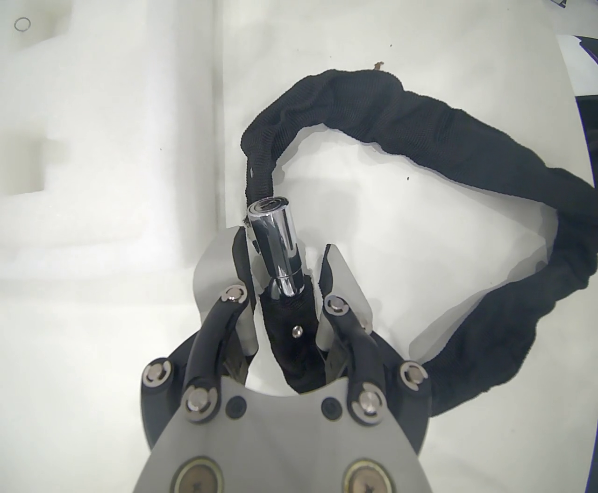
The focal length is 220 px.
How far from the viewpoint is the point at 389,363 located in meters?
0.074

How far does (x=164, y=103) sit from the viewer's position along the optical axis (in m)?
0.095

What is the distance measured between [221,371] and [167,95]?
0.114 m

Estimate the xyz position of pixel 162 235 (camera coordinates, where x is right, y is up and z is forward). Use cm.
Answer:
(-5.5, 0.7, 9.9)

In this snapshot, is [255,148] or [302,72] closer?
[255,148]

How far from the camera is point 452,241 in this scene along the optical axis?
127mm

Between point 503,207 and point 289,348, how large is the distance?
0.149 meters

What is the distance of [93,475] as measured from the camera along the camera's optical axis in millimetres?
155

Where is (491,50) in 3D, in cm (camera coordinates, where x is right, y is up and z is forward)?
(12.5, 12.2, 11.9)

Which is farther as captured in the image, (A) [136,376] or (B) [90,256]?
(A) [136,376]

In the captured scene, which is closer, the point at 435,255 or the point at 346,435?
the point at 346,435

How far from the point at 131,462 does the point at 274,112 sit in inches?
10.04

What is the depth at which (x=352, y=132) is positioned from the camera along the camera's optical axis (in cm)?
12.5

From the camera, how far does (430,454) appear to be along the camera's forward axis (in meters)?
0.131

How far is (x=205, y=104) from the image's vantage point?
0.122 metres

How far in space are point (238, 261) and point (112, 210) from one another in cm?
6.7

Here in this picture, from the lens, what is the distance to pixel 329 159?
13.2cm
